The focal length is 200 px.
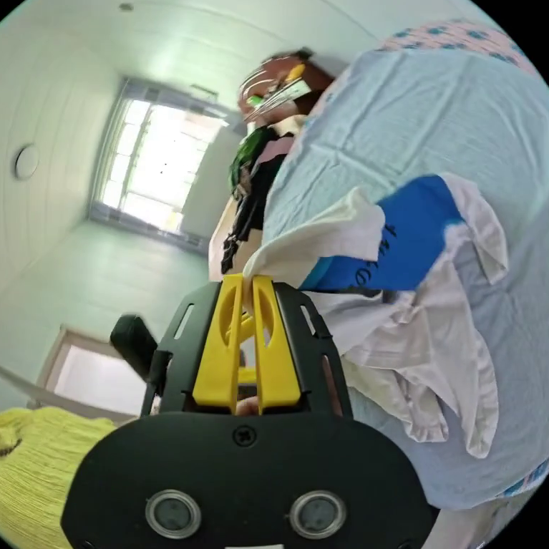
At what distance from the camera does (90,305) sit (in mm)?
1932

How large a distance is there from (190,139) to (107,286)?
299.8cm

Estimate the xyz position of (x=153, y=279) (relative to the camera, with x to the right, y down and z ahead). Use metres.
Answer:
(-2.069, 0.069, 3.021)

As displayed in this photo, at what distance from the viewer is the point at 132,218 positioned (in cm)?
339.8

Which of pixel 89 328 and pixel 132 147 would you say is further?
pixel 132 147

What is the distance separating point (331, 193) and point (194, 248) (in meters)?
4.056

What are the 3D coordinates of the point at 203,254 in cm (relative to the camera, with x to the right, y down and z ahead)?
(-160.1, -46.9, 433.3)

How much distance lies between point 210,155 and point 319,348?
13.190 feet

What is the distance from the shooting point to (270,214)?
3.149 feet

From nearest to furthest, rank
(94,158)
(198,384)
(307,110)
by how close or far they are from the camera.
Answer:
(198,384)
(307,110)
(94,158)

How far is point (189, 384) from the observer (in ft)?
0.186

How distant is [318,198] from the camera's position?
66.8cm

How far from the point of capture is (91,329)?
1.728 metres

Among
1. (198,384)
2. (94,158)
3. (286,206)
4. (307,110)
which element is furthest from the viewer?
(94,158)

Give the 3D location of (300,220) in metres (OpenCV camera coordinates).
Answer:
(0.097, -0.200, 0.725)

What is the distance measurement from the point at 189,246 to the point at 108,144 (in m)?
2.813

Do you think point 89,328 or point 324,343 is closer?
point 324,343

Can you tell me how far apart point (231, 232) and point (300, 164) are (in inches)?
63.79

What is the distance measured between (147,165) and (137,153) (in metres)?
0.342

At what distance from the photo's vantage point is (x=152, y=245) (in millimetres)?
3658

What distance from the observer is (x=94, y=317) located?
1.867 m

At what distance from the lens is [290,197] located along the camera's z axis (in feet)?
2.727

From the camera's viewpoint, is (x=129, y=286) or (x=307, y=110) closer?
(x=307, y=110)
